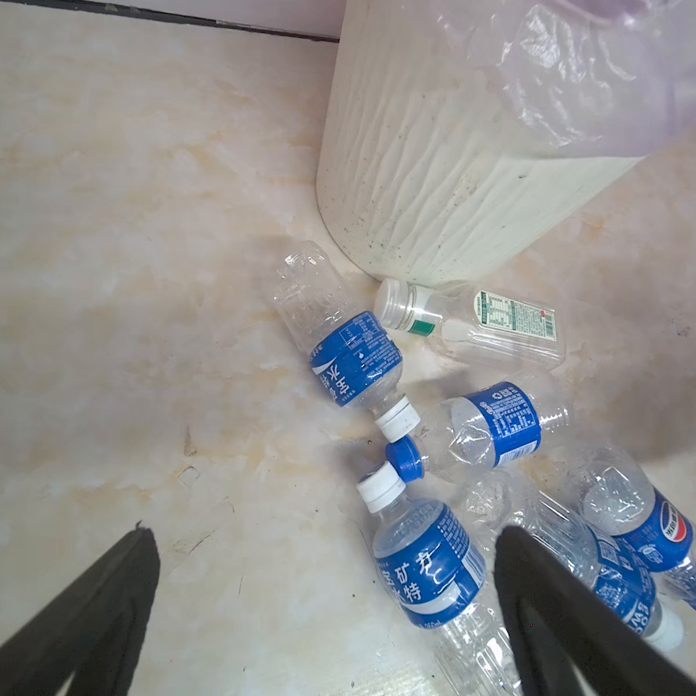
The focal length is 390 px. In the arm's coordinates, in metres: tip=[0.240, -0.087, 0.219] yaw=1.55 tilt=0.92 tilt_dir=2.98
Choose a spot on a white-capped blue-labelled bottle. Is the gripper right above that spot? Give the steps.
White-capped blue-labelled bottle: pixel (337, 332)
Spot straight below the gripper: (263, 537)
Gap right in the picture ≈ 0.042 m
Gap up in the picture ≈ 0.128 m
Picture right, in the arm's axes = (cos(yaw), sin(yaw)) = (cos(1.55), sin(1.55)) = (0.021, 1.000)
Picture up, in the arm's axes = (-sin(yaw), cos(yaw)) = (-1.000, 0.021)
Move = gap right × picture right + gap up × picture up = 0.042 × (0.021, 1.000) + 0.128 × (-1.000, 0.021) = (-0.127, 0.045) m
Goal = tip + move = (0.240, -0.087) + (-0.127, 0.045) = (0.113, -0.042) m
Length of the move = √((-0.127)² + 0.045²) = 0.135 m
Lined up (within 0.02 m)? 0.135 ≥ 0.02, so no
